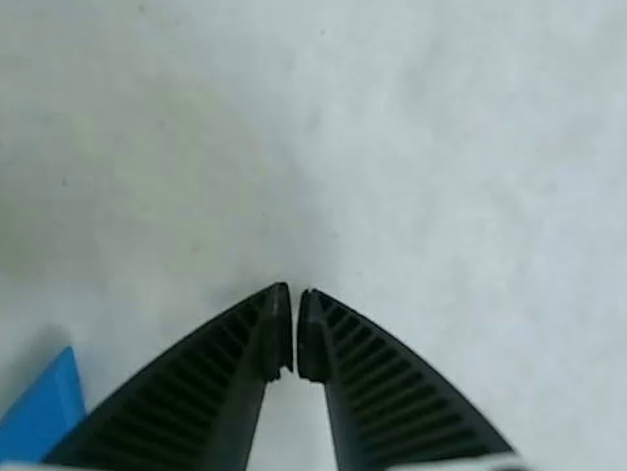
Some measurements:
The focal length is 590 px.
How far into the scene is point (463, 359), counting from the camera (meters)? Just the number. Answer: 0.126
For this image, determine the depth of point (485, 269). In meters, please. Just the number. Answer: 0.118
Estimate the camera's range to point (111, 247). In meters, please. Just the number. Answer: 0.121
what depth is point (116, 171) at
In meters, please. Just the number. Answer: 0.114
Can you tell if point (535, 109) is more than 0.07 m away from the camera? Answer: Yes.
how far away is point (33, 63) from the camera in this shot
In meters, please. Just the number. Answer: 0.107
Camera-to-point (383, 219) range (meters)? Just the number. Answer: 0.115
